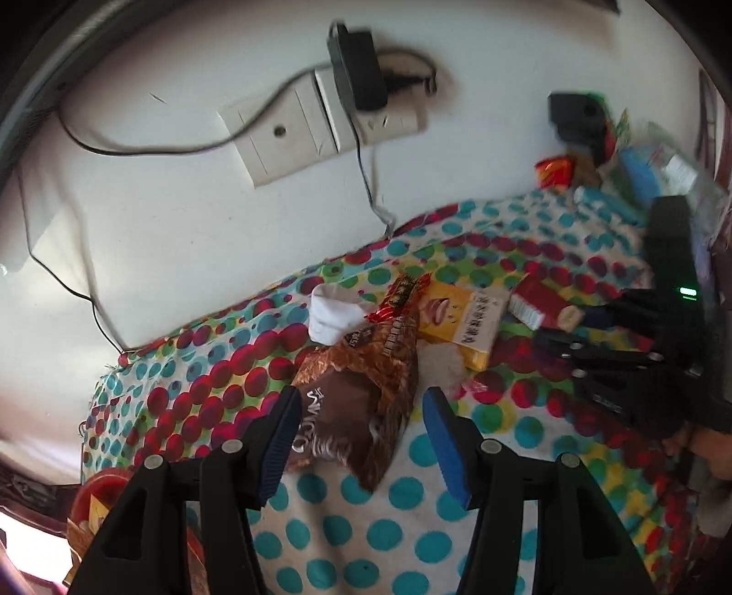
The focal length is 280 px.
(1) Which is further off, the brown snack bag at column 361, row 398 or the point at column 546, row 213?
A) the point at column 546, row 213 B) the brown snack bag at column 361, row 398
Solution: A
